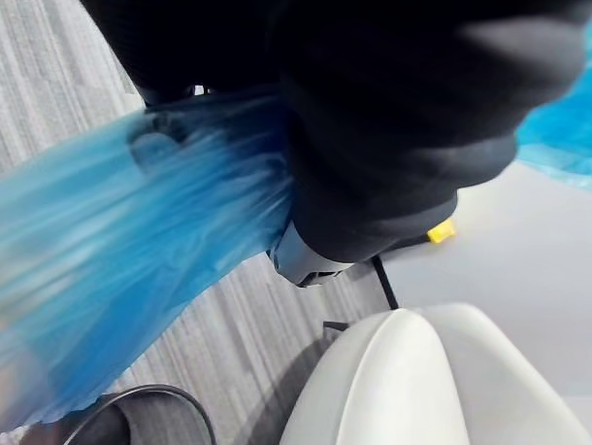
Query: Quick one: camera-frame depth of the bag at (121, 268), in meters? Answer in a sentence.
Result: From the lens, the bag at (121, 268) is about 0.081 meters away.
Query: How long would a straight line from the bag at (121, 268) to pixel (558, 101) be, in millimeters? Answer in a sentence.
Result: Taking depth into account, the bag at (121, 268) and pixel (558, 101) are 170 millimeters apart.
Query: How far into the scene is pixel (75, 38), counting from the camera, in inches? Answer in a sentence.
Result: In camera coordinates, pixel (75, 38) has a depth of 27.6 inches.
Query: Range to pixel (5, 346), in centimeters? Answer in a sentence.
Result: The camera is separated from pixel (5, 346) by 7.1 centimeters.
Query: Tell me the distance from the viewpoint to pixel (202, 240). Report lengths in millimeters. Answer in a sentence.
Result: The depth of pixel (202, 240) is 92 millimeters.
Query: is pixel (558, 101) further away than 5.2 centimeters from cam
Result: yes
